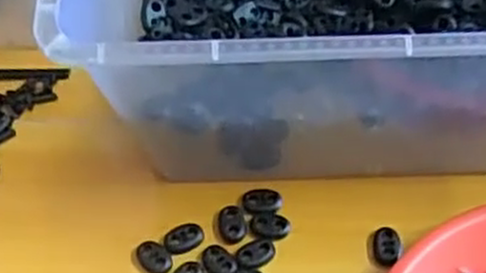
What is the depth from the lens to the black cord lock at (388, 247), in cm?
41.7
